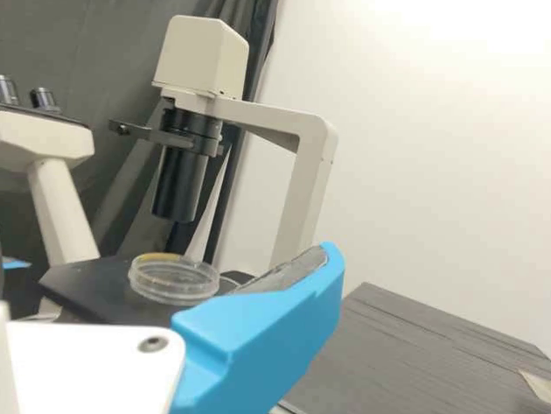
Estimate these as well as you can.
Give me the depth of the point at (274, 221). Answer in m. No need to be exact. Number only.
1.24
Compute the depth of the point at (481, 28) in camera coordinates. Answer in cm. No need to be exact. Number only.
100
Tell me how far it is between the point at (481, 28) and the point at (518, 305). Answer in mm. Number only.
696
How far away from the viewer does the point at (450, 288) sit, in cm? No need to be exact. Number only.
102
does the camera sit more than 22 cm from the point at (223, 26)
Yes
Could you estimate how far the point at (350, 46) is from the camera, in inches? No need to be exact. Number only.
45
